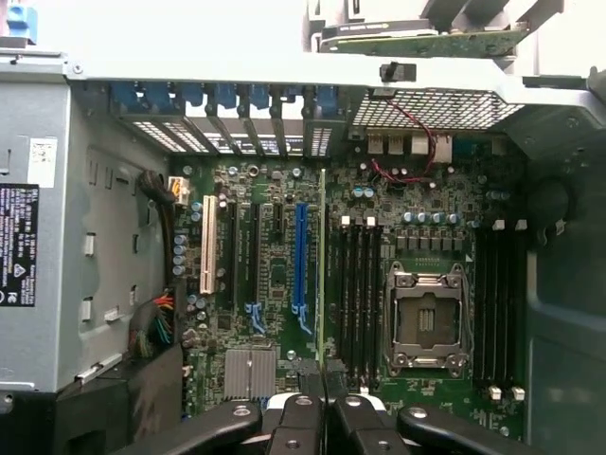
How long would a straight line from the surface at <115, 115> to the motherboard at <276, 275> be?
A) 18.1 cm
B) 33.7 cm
A
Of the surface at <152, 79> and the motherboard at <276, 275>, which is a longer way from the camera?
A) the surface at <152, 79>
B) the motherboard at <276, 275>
B
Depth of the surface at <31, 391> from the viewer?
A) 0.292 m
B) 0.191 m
B
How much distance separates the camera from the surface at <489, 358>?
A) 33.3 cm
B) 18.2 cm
A
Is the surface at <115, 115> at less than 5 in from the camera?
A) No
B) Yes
A
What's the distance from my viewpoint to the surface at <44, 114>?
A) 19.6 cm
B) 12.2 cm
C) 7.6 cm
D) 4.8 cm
A
